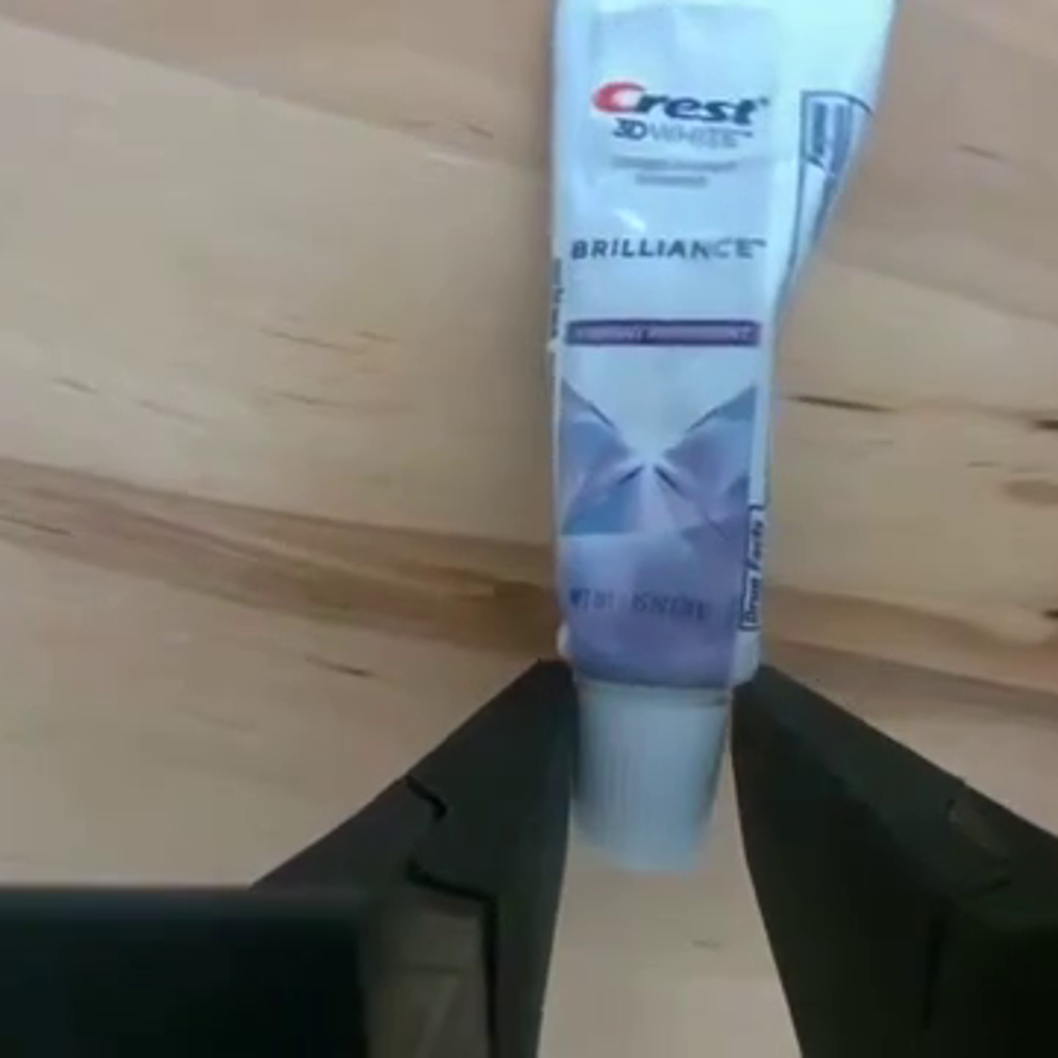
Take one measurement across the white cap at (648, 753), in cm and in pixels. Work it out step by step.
Actual span ≈ 2.1 cm
Endpoints: (639, 869), (653, 690)
Apparent span = √((653 − 639)² + (869 − 690)²) = 180 px
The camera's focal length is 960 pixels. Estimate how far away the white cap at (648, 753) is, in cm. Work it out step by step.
Distance = focal length × actual span / apparent span = 960 × 2.1 / 180 = 11.2 cm
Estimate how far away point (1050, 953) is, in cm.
4.8
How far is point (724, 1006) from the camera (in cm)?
12.8
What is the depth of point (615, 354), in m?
0.099
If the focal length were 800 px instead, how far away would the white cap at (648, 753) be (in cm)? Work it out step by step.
Distance = focal length × actual span / apparent span = 800 × 2.1 / 180 = 9.3 cm
